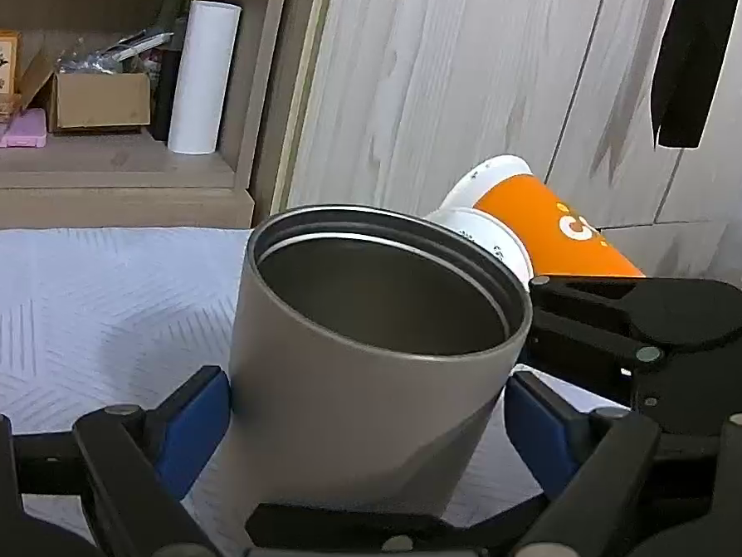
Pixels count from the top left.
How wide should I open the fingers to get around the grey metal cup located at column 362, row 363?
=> 6.2cm
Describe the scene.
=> A black gripper with blue pads is around an open grey cup above a pale, textured surface. Behind it are white and orange paper cups near a light wood-grain panel. A wooden shelf at the upper left holds a cardboard box, a white roll and other small items.
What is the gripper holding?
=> The gripper is holding a grey cup between its blue pads.
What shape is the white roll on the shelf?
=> It is a tall cylinder.
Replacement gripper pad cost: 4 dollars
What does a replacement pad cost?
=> 4 dollars
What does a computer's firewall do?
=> Filters network traffic
